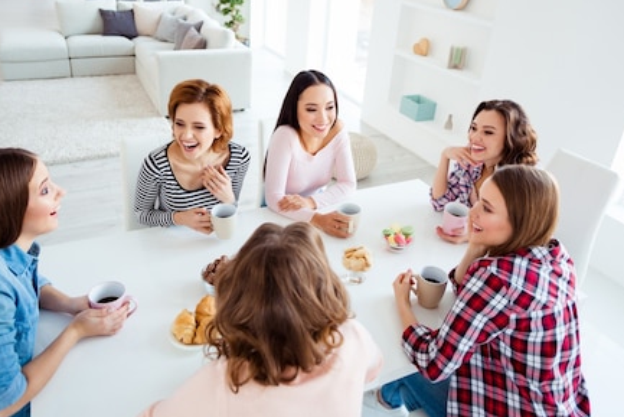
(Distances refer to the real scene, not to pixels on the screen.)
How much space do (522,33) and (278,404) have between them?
2869 millimetres

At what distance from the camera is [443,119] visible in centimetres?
392

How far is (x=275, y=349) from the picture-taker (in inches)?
32.1

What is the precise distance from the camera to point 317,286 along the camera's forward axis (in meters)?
0.84

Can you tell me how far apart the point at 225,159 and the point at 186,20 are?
390 cm

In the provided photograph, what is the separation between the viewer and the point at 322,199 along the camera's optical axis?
6.03 ft

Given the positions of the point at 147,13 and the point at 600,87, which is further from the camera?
the point at 147,13

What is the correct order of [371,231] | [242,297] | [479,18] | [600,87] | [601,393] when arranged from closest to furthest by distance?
[242,297] < [371,231] < [601,393] < [600,87] < [479,18]

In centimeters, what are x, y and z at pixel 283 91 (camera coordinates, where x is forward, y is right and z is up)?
(539, -31, 127)

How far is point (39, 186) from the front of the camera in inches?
40.2

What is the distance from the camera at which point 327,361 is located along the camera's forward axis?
871 millimetres

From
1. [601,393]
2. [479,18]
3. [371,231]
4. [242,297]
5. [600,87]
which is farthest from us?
[479,18]

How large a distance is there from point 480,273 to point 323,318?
425mm

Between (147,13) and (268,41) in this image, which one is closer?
(147,13)

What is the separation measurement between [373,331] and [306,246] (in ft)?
1.55

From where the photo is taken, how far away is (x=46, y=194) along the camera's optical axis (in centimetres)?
105

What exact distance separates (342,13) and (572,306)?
4761 millimetres

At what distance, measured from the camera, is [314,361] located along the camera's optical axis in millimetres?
834

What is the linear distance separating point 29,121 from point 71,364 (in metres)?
3.69

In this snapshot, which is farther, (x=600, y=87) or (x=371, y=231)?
(x=600, y=87)

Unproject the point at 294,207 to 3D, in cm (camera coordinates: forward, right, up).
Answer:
(169, -6, 1)

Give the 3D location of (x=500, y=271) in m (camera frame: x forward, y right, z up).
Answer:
(1.06, 0.39, -0.13)

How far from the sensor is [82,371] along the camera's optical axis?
3.50ft
